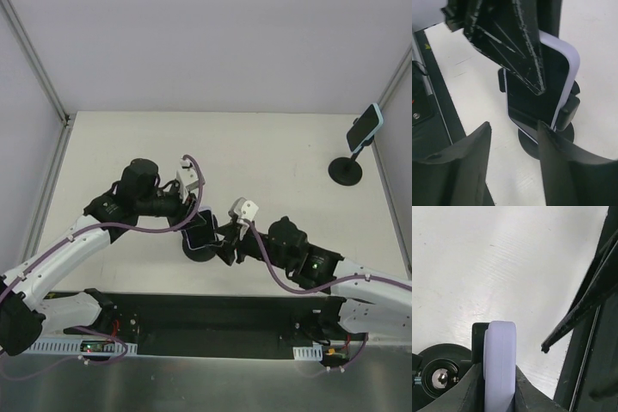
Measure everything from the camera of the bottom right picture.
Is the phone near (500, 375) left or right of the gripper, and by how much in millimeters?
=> 3 mm right
